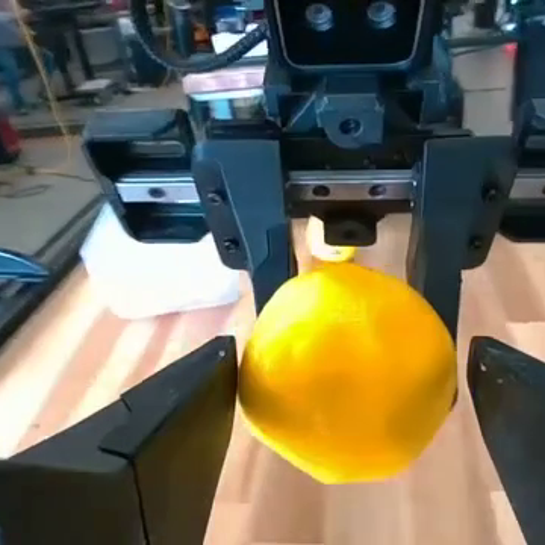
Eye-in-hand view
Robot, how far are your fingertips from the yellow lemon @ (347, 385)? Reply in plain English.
The gap between the jaw tips and the yellow lemon @ (347, 385) is about 1.7 cm.
